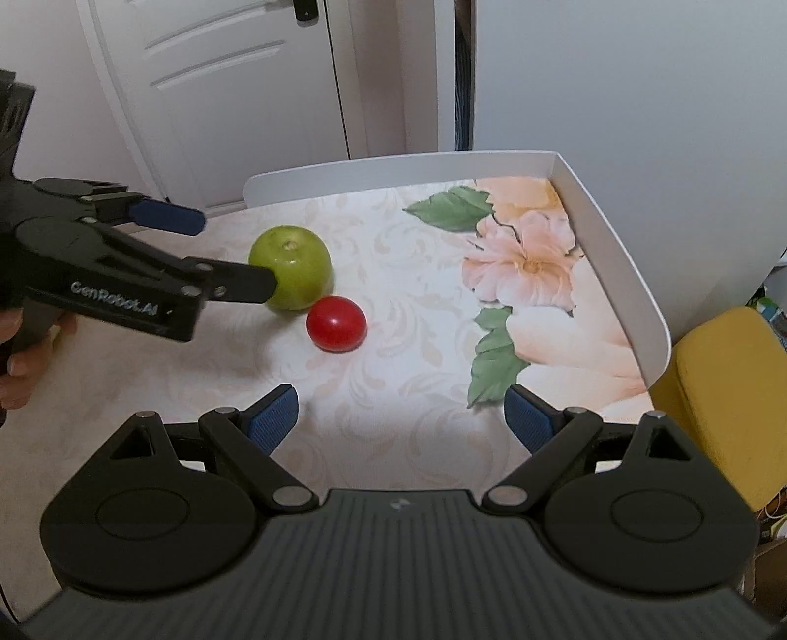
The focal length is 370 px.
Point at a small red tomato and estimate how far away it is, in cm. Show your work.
Location: (334, 321)
Opposite edges: (306, 324), (366, 324)
Apparent size = 366 - 306 = 60 px
Physical size ≈ 3.4 cm
Distance = focal length * physical size / apparent size = 370 * 3.4 / 60 = 21.0 cm
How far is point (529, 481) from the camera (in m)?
0.061
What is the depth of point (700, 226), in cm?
44.8
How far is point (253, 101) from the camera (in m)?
0.979
